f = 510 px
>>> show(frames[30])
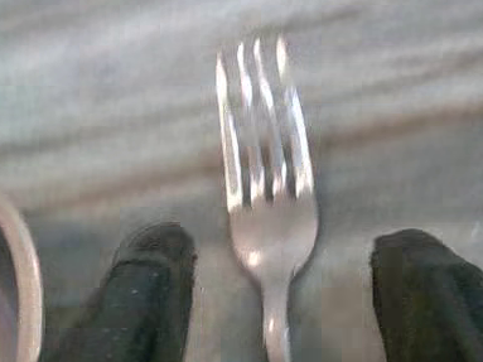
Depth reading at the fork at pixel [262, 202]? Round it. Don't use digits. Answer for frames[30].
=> Five inches
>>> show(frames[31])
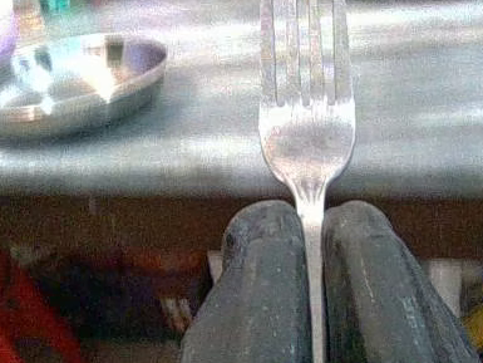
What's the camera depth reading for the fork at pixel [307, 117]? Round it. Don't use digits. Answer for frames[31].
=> Five inches
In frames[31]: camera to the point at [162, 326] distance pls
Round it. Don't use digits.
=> Forty inches
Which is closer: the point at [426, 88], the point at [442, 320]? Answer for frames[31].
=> The point at [442, 320]
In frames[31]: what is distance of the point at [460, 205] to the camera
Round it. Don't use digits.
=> Nine inches
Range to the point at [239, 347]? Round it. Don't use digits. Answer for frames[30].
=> Four inches
